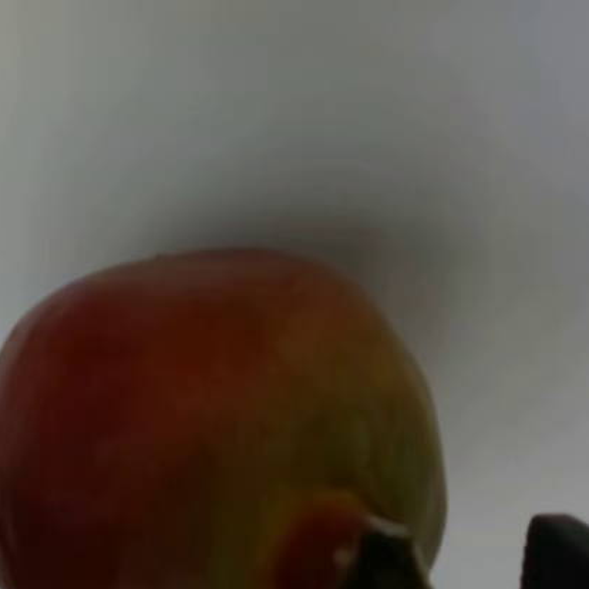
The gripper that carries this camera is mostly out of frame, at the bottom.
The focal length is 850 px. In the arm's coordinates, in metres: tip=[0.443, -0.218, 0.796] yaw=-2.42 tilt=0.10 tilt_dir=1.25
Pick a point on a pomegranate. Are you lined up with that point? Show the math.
Pomegranate: at (205, 455)
Where the gripper would land: (206, 567)
Offset right in the picture ≈ 0.000 m
Offset up in the picture ≈ 0.020 m
Picture right, in the arm's axes = (cos(yaw), sin(yaw)) = (cos(-2.42), sin(-2.42)) = (-0.751, -0.661)
Picture up, in the arm's axes = (-sin(yaw), cos(yaw)) = (0.661, -0.751)
Move = offset right · picture right + offset up · picture up = 0.000 · (-0.751, -0.661) + 0.020 · (0.661, -0.751) = (0.013, -0.015) m
New position = tip + move = (0.443, -0.218) + (0.013, -0.015) = (0.456, -0.233) m
Length of the move = √(0.013² + (-0.015)²) = 0.01985 m
Lined up (within 0.02 m)? 0.01985 < 0.02, so yes
